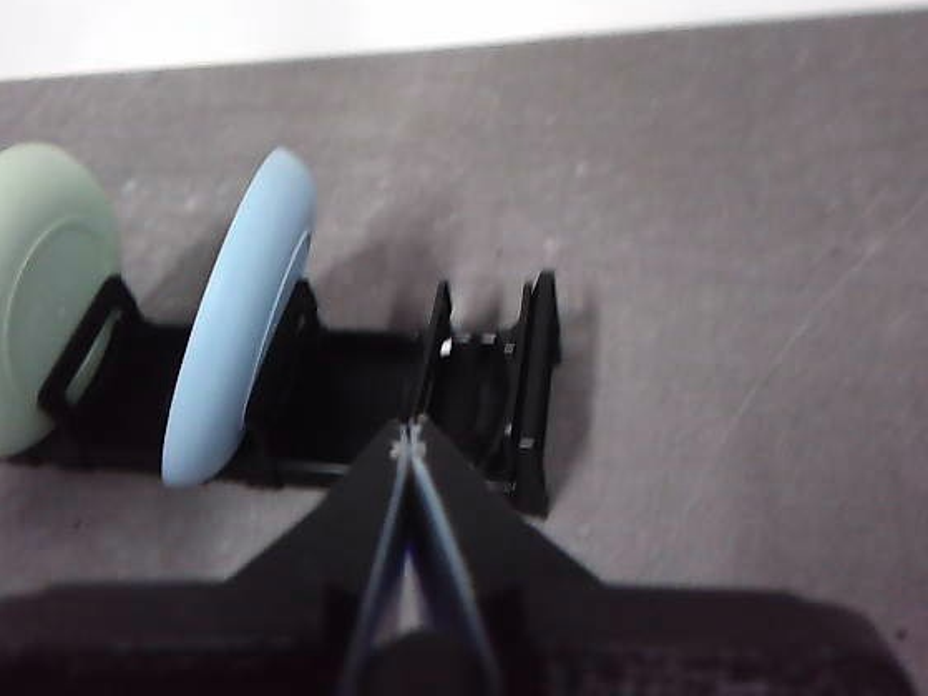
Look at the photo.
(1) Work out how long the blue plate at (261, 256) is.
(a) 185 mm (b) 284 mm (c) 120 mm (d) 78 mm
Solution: a
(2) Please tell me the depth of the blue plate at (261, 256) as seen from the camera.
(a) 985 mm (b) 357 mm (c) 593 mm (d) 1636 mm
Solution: b
